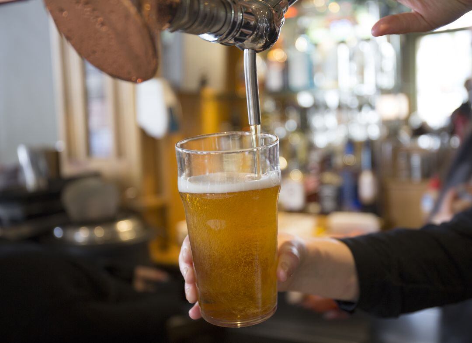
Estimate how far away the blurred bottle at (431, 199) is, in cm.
286.1
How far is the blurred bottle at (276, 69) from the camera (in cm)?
375.0
